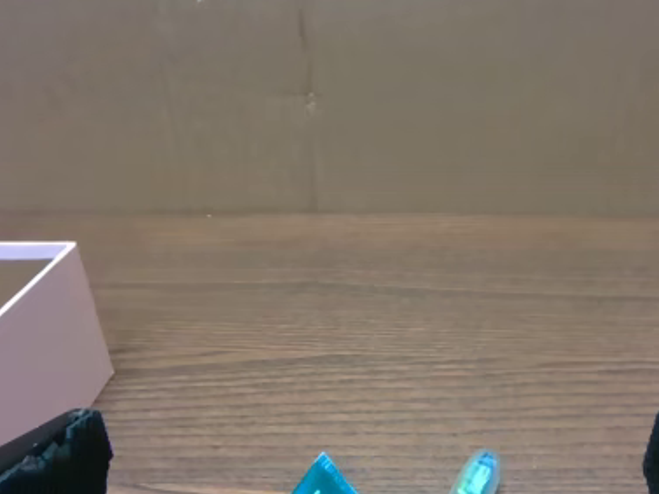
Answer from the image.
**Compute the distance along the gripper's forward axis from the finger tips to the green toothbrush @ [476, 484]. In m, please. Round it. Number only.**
0.13

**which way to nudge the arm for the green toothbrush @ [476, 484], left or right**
right

